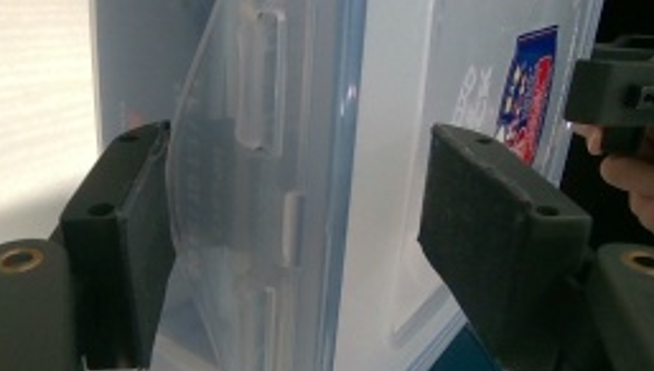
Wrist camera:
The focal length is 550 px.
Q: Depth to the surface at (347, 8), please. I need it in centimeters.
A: 9.3
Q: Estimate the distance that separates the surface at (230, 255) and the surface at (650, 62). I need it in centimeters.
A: 18.2
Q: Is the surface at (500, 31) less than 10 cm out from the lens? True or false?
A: False.
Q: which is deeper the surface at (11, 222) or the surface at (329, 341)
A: surface at (11, 222)
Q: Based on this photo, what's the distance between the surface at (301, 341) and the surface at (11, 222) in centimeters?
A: 30.0
